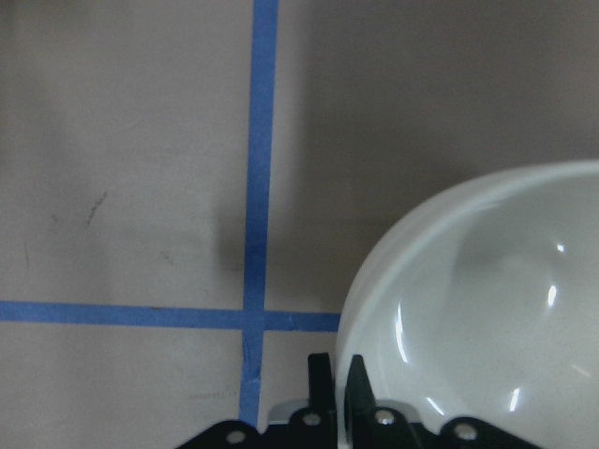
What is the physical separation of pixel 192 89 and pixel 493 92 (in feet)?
0.441

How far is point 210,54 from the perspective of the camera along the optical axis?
184mm

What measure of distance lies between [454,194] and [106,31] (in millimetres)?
165

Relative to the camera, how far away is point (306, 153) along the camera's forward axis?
0.196m

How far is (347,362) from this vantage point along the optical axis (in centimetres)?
14.4

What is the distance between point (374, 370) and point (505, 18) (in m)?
0.166

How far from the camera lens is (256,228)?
20.2 cm

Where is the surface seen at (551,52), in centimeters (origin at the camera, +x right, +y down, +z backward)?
(11.2, -7.7, -19.4)

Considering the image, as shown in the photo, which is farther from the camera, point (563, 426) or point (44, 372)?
point (44, 372)

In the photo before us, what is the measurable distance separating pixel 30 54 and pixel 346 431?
190 mm

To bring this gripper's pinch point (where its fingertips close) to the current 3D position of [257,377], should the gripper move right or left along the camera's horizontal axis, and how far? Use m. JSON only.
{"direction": "left", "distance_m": 0.035}

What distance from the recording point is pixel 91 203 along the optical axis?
0.196 m

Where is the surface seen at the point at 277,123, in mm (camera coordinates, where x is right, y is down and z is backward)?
(-12, -45, -192)

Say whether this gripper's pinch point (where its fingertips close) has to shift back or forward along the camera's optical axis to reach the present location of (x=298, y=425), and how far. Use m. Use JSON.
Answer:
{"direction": "back", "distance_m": 0.049}

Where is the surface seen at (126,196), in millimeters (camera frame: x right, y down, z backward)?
(-80, -12, -196)

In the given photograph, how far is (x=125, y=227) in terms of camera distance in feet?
0.653

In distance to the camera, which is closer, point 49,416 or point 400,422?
point 400,422

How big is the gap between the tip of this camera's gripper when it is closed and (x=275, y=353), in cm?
6.4

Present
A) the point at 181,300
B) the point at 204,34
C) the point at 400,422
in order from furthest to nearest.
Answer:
1. the point at 181,300
2. the point at 204,34
3. the point at 400,422

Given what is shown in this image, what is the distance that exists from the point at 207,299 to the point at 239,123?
0.278 ft

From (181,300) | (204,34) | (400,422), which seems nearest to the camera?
(400,422)

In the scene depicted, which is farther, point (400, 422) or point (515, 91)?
point (515, 91)

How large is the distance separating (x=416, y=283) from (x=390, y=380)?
0.045 metres

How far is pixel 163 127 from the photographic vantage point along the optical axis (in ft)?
0.624

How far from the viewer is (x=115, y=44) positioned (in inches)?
7.13

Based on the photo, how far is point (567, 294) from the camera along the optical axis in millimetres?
200

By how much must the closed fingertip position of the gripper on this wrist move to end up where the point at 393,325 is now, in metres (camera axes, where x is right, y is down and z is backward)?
(0.030, -0.011, -0.041)
